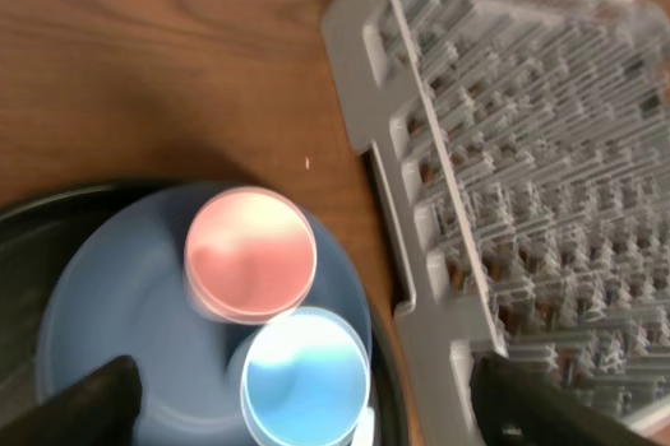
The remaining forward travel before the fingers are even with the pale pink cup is 15.4 cm.
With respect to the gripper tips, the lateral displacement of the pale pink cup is 3.5 cm to the left.
